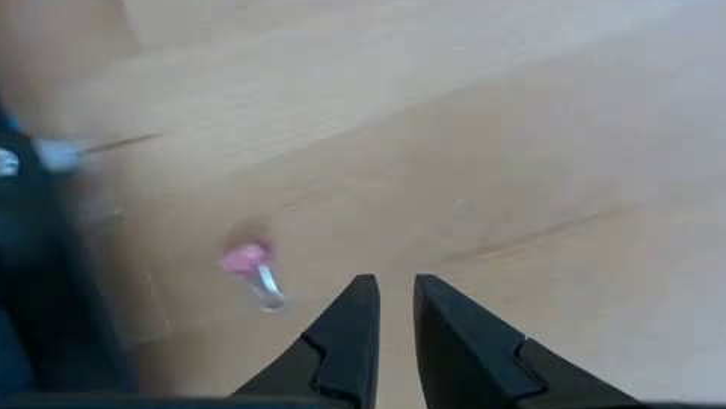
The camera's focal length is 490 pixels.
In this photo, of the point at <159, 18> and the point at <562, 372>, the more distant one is the point at <159, 18>.
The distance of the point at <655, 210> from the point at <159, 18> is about 15.4 cm.
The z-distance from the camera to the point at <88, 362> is 14.6 cm.
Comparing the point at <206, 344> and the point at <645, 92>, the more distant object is the point at <206, 344>.
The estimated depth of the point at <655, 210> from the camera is 14.1 cm.
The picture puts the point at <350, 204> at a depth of 14.8 cm.
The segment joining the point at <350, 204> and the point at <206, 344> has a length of 7.0 cm.
